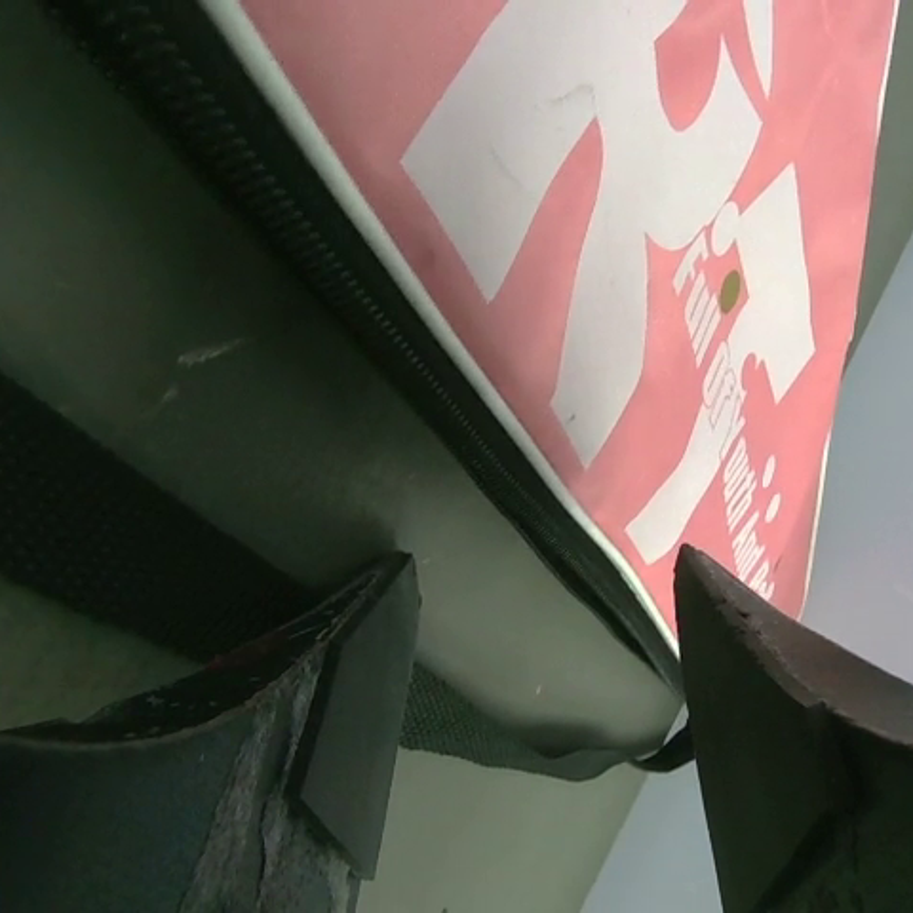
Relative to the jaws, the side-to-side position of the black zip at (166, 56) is 3.6 cm to the left.
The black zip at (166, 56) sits 7.3 cm from the camera.
